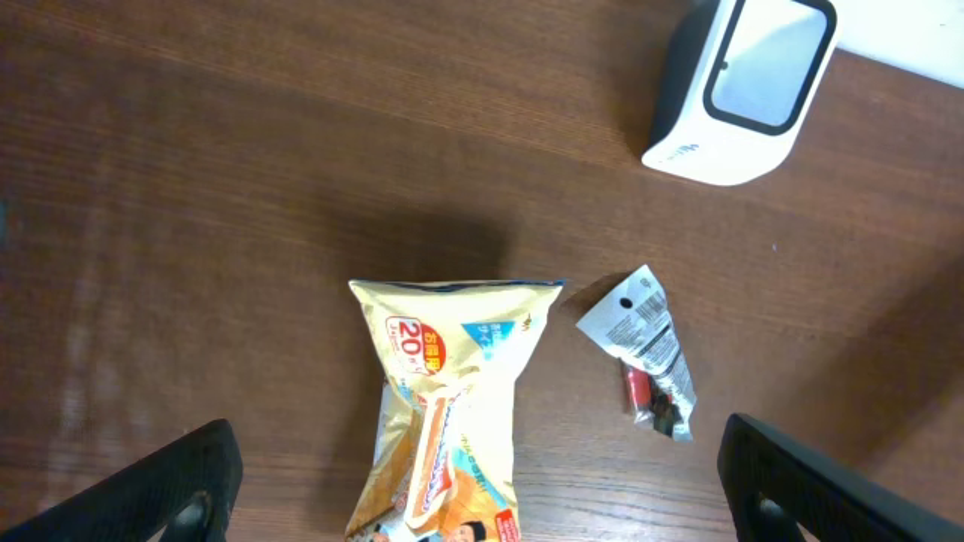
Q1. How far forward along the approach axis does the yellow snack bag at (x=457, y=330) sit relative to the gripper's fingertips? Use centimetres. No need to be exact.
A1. 17 centimetres along the approach axis.

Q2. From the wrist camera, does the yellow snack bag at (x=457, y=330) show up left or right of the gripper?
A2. Left, I think.

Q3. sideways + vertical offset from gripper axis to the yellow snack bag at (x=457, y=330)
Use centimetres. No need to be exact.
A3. It's 2 centimetres to the left and 8 centimetres down.

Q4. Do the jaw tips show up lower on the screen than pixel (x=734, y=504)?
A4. No.

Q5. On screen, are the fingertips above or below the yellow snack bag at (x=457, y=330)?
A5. In the 2D image, the fingertips are below the yellow snack bag at (x=457, y=330).

